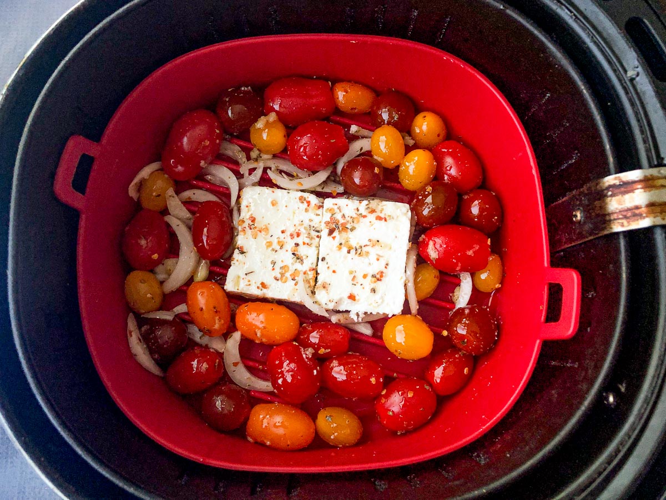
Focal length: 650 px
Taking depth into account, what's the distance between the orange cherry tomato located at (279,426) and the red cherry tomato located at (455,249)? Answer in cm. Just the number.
10.6
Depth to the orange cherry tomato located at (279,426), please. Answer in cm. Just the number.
27.7
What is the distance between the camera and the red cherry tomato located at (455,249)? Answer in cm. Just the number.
28.1
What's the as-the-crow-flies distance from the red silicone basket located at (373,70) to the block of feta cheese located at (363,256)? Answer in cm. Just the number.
8.7
